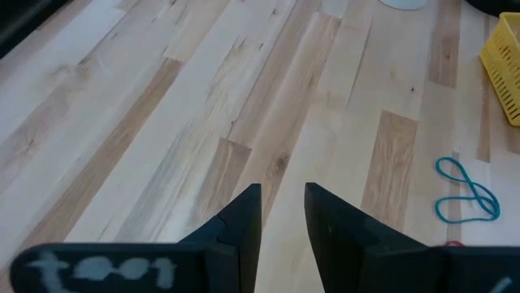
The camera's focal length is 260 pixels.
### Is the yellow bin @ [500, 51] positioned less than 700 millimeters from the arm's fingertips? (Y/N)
Y.

